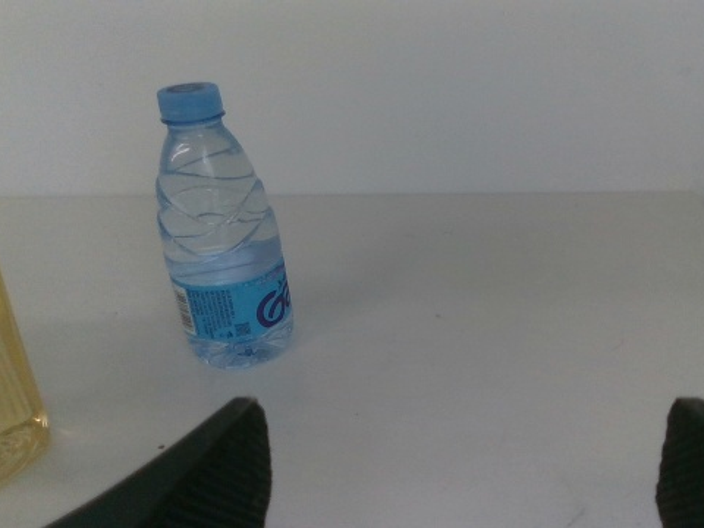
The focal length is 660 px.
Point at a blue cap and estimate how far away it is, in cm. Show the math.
Position in the image: (189, 101)
Endpoints: (187, 84), (193, 120)
Size in the image = √((193 − 187)² + (120 − 84)²) = 36 px
Real size ≈ 1.9 cm
Distance = focal length × real size / size in the image = 660 × 1.9 / 36 = 34.8 cm
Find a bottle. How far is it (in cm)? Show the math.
Position in the image: (219, 232)
Endpoints: (188, 84), (247, 367)
Size in the image = √((247 − 188)² + (367 − 84)²) = 289 px
Real size ≈ 16.6 cm
Distance = focal length × real size / size in the image = 660 × 16.6 / 289 = 37.9 cm
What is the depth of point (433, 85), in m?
0.603
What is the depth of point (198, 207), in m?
0.357
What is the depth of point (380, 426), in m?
0.356
